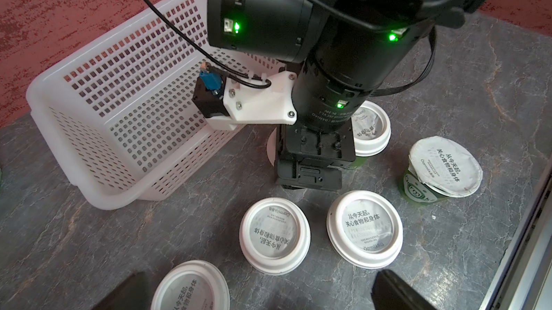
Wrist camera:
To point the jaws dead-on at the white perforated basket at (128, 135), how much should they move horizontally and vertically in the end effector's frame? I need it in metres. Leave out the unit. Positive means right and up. (-0.23, -0.07)
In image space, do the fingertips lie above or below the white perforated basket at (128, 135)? below
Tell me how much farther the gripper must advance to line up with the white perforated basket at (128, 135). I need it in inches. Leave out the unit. 12
